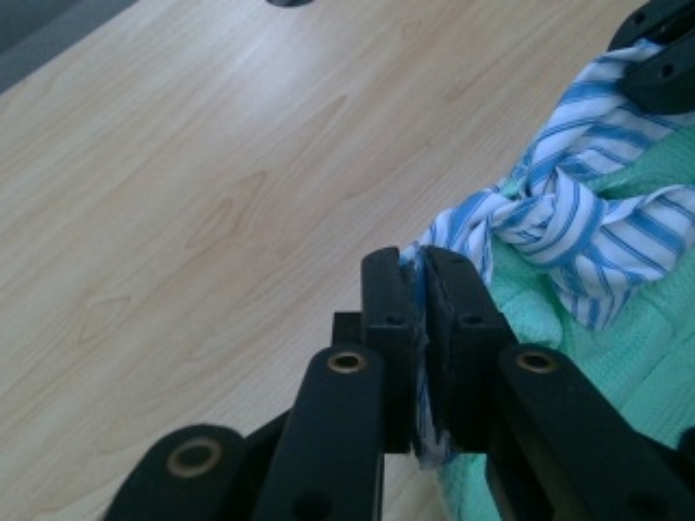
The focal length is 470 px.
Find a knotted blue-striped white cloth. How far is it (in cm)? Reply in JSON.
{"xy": [607, 244], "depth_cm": 11.3}
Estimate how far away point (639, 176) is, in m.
0.131
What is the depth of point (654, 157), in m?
0.126
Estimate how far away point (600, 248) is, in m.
0.113
